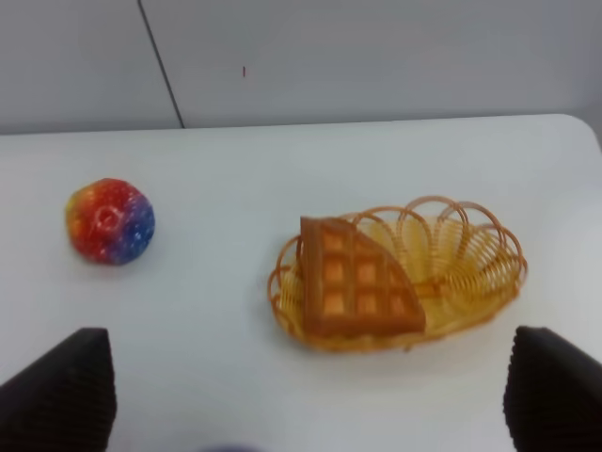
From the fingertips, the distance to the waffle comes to 10.2 inches.
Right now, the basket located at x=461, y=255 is 13.3 inches from the gripper tips.
